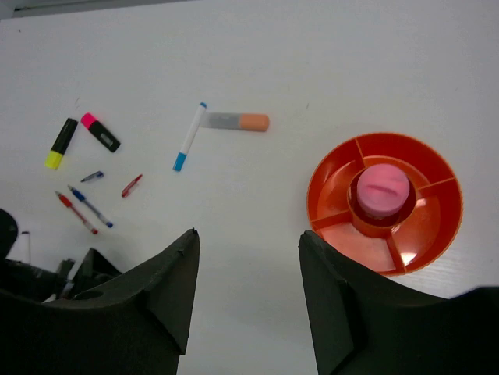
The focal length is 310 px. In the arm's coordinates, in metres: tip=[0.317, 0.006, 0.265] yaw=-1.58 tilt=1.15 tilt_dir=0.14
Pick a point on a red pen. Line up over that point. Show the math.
Red pen: pixel (127, 191)
Going straight down, the gripper lands at: (320, 261)
Offset right in the image ≈ -0.316 m
Offset up in the image ≈ 0.125 m
Image right, in the arm's axes = (cos(yaw), sin(yaw)) = (cos(-1.58), sin(-1.58)) = (-0.009, -1.000)
Image up, in the arm's axes = (-sin(yaw), cos(yaw)) = (1.000, -0.009)
Move = offset right × image right + offset up × image up = -0.316 × (-0.009, -1.000) + 0.125 × (1.000, -0.009) = (0.128, 0.315) m
New position = tip + move = (0.317, 0.006) + (0.128, 0.315) = (0.445, 0.321) m
Length of the move = √(0.128² + 0.315²) = 0.340 m
Lined up already (within 0.02 m)? 0.340 ≥ 0.02, so no
